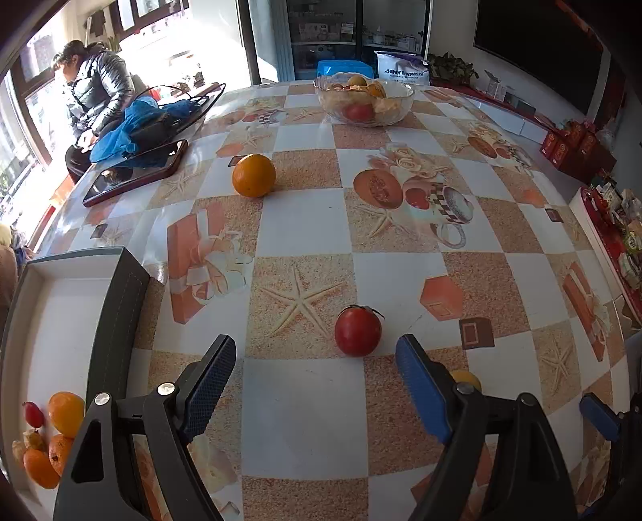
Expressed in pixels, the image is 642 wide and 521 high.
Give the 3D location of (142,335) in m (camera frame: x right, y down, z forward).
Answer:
(-0.112, 0.040, 0.129)

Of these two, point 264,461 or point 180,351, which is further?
point 180,351

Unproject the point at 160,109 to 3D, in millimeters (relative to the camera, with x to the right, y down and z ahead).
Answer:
(-231, -245, 253)

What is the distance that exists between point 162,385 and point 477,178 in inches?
11.48

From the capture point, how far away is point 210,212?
0.181 meters

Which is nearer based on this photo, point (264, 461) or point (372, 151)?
point (264, 461)

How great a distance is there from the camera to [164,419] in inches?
2.10

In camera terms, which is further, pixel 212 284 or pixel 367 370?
pixel 212 284

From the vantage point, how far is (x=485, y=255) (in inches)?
5.98

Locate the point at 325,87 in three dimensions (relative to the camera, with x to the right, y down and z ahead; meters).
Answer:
(0.013, -0.235, 0.247)

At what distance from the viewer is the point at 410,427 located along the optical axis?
0.101 meters

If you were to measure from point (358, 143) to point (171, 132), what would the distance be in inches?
10.07

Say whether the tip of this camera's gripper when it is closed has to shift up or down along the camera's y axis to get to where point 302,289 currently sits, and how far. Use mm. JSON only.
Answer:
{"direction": "up", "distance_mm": 25}

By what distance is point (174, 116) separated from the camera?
0.872 ft

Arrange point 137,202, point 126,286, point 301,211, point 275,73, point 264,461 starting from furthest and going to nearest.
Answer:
point 275,73
point 137,202
point 301,211
point 126,286
point 264,461

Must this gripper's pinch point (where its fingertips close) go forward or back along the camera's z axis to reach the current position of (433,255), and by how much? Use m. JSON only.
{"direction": "forward", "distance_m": 0.023}

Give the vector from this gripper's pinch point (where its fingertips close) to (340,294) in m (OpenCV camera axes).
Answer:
(0.015, -0.023, 0.010)

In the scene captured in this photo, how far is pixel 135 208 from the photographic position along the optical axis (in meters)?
0.196

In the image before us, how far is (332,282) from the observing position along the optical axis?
0.145 m

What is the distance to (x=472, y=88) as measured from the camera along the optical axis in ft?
4.123

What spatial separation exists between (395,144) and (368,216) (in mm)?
121

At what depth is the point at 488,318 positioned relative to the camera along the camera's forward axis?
0.417ft

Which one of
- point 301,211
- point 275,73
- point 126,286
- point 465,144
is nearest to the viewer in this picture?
point 126,286

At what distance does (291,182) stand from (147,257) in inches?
5.23

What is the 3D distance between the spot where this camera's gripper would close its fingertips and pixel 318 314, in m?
0.013

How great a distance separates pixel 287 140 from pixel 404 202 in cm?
14.2

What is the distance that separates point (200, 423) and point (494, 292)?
0.593 ft
